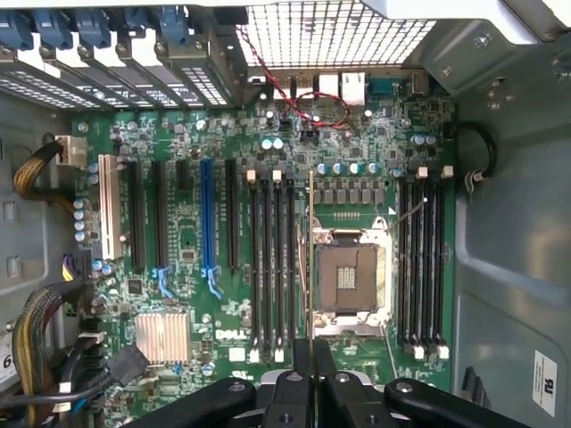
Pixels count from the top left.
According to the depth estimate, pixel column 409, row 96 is 28.0 centimeters from the camera.
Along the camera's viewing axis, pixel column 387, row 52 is 23.3 centimeters out.
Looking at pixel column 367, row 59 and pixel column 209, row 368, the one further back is pixel column 209, row 368.
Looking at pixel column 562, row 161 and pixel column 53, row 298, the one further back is pixel column 53, row 298.
